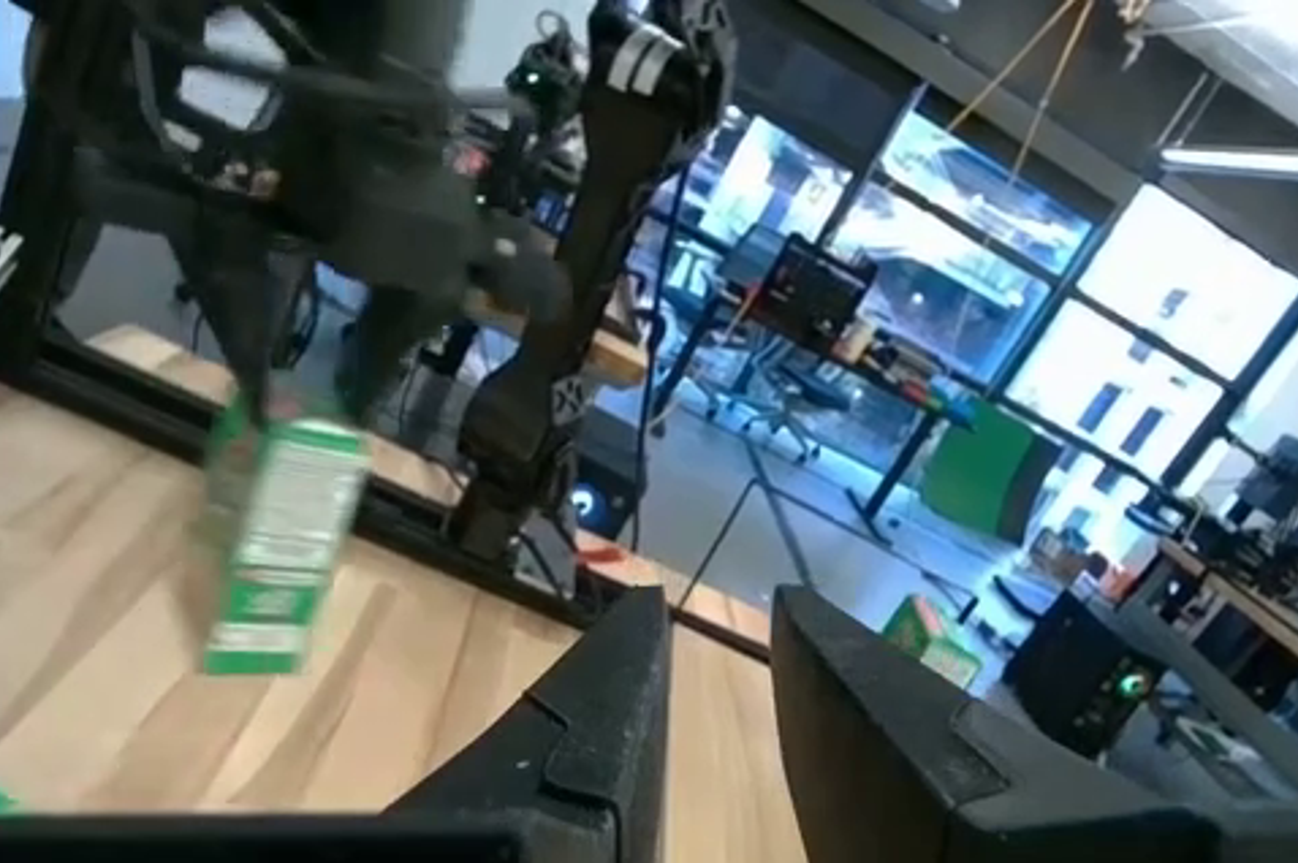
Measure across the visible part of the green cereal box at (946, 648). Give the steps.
Actual size ≈ 7.4 cm
Opposite edges: (896, 609), (977, 673)
Apparent size = √((977 - 896)² + (673 - 609)²) = 103 px
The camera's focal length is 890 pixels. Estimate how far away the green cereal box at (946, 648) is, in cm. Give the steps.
Depth = focal length × actual size / apparent size = 890 × 7.4 / 103 = 63.9 cm
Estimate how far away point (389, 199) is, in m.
0.316
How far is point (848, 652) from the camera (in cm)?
8.6
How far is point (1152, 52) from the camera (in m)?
4.165
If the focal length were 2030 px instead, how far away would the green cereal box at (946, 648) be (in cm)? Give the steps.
Depth = focal length × actual size / apparent size = 2030 × 7.4 / 103 = 145.8 cm
